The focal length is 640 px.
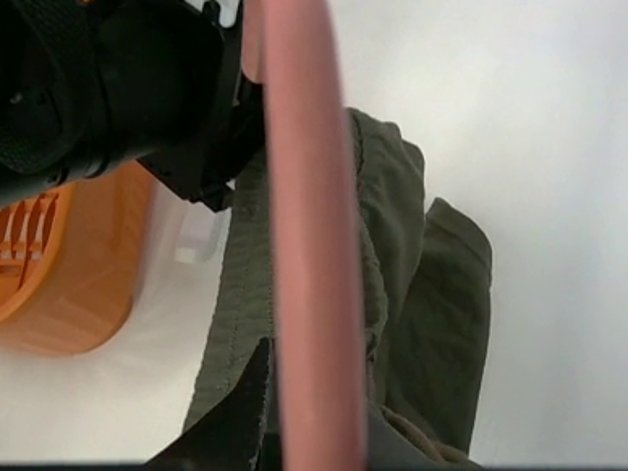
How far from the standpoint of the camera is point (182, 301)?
0.55m

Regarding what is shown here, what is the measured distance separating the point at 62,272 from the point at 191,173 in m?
0.20

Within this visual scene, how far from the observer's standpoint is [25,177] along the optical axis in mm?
193

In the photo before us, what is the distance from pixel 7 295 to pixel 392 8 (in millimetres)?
450

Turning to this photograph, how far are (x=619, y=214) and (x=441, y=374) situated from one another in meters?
0.21

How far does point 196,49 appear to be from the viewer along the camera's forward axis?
0.23m

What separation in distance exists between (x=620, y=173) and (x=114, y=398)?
0.47 m

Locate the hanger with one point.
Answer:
(301, 233)

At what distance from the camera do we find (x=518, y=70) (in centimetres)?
58.4

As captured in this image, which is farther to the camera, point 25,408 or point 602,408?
point 25,408

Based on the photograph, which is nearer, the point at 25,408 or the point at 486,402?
the point at 486,402

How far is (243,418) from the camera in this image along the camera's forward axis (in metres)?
0.10

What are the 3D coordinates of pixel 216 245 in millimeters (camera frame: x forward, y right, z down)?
(558, -86, 9)

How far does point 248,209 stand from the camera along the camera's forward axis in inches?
10.66

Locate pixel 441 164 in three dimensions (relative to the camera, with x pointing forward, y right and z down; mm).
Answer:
(561, 111, -61)

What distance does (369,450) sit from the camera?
82 millimetres

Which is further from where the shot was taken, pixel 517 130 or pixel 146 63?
pixel 517 130

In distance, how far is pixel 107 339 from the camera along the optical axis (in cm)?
53.7
